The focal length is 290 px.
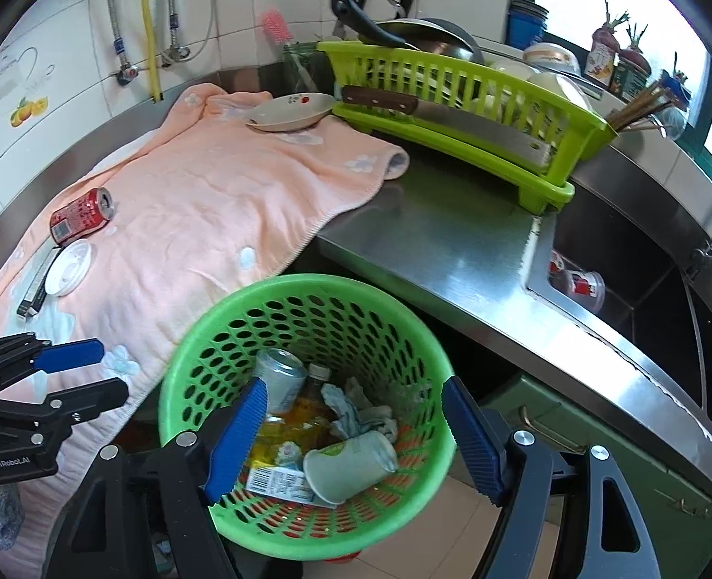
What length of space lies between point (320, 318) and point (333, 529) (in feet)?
0.74

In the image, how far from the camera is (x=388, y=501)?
201 mm

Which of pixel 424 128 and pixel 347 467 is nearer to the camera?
pixel 347 467

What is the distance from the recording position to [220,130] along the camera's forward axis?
1.574ft

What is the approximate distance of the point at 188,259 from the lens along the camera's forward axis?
10.49 inches

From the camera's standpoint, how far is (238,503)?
7.78 inches

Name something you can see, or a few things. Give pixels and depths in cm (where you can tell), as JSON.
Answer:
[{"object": "sink", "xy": [637, 277]}, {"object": "steel counter", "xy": [438, 239], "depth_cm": 30.3}, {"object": "dark wrapper", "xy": [36, 286]}, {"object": "green mesh basket", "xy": [173, 386]}, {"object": "peach towel", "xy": [201, 201], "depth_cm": 32.6}, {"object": "white lid", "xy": [69, 267]}]

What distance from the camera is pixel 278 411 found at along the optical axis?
1.012ft

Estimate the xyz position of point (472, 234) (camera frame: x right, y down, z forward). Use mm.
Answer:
(133, -65, 312)

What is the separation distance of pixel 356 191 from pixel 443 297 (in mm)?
162

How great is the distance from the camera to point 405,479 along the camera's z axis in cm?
21.8

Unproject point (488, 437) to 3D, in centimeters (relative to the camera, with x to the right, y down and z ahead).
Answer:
(3.9, 4.3, 7.1)

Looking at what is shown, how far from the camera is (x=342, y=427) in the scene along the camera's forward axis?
31.0 centimetres

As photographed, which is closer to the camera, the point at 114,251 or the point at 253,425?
the point at 253,425

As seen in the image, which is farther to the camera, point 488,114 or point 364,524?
point 488,114

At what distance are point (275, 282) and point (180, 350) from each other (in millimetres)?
120

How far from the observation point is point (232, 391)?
0.32 metres

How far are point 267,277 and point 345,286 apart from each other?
0.09 m
